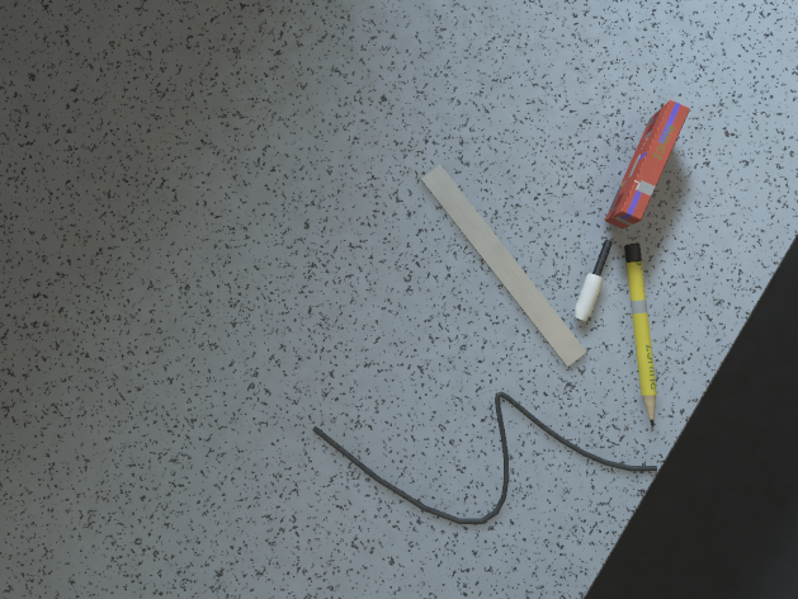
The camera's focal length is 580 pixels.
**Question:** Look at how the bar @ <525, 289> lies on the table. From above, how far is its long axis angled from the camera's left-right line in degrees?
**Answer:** 52

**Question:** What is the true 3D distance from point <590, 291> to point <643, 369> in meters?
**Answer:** 0.074

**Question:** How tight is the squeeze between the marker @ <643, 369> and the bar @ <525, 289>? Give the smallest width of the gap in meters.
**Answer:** 0.038

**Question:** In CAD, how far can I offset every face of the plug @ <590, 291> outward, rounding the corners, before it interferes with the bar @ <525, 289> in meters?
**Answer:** 0.009

